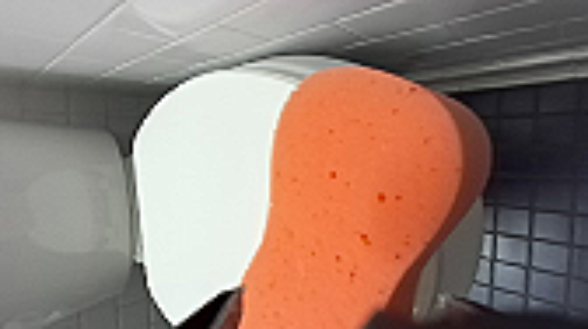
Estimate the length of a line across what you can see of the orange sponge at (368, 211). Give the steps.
Physical size ≈ 10.2 cm
Endpoints: (271, 190), (448, 230)
Size in pixels = sqrt((448 - 271)^2 + (230 - 190)^2) = 181 px
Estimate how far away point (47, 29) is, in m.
0.316
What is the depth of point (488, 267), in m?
0.569
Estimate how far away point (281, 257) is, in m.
0.197
